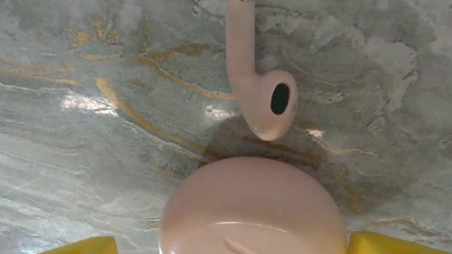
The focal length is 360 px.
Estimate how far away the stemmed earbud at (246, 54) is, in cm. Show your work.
True span: about 2.9 cm
Opposite edges: (225, 11), (285, 132)
Span in pixels = sqrt((285 - 225)^2 + (132 - 11)^2) = 135 px
Depth = focal length * true span / span in pixels = 360 * 2.9 / 135 = 7.7 cm
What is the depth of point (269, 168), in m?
0.087
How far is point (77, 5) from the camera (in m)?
0.081
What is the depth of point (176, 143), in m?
0.097
